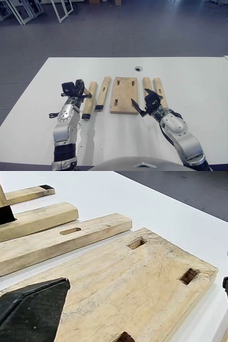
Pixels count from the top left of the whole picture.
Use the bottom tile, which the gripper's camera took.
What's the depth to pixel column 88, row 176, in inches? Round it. 22 inches
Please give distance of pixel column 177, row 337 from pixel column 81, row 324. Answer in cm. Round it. 10 centimeters
